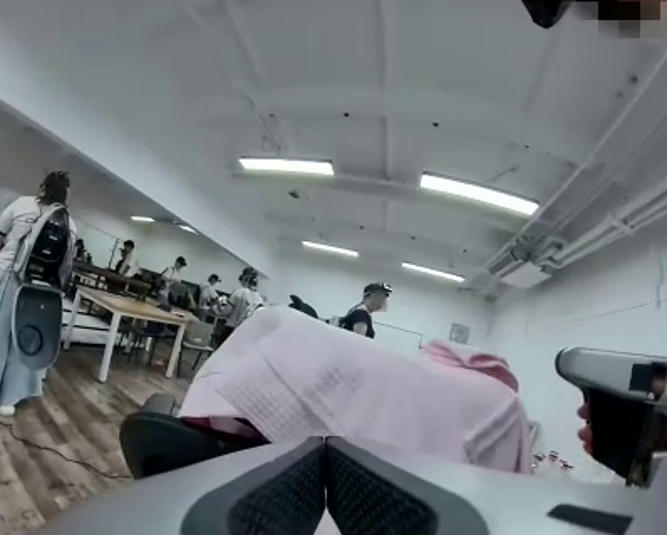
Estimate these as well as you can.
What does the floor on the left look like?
Brown wood-look planks
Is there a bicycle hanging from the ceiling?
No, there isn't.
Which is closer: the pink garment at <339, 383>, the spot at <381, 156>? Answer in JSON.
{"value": "pink garment at <339, 383>"}
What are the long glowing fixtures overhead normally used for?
They are used to light up the room.
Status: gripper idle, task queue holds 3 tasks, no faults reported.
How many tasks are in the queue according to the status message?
The queue holds 3 tasks.
